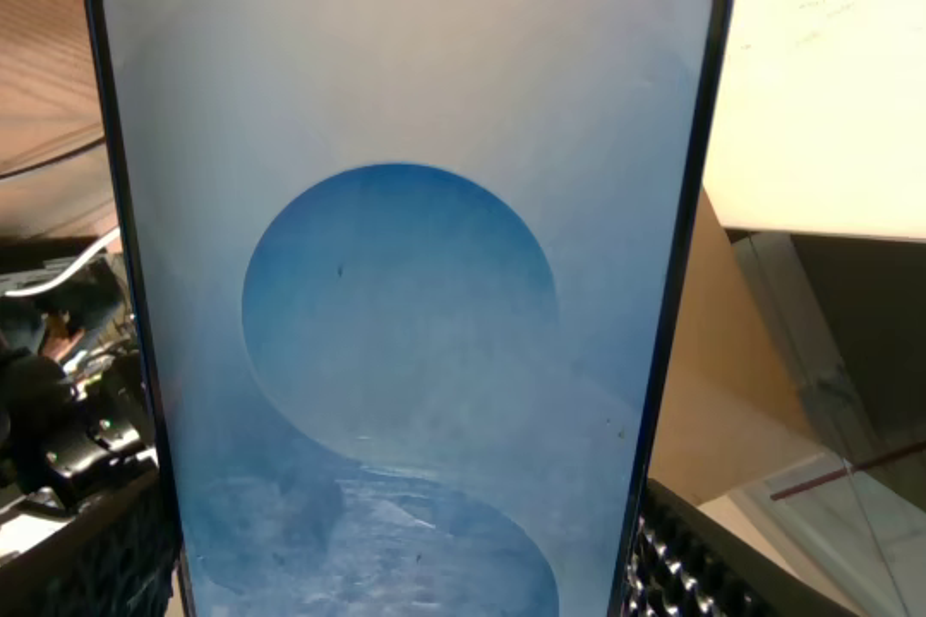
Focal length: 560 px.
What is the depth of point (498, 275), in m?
0.075
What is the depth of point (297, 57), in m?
0.067
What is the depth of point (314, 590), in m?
0.090
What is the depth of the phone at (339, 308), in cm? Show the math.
Real size: about 7.4 cm
Edges: (136, 308), (676, 308)
Size in pixels = 676 - 136 = 540 px
Depth = focal length * real size / size in pixels = 560 * 7.4 / 540 = 7.7 cm
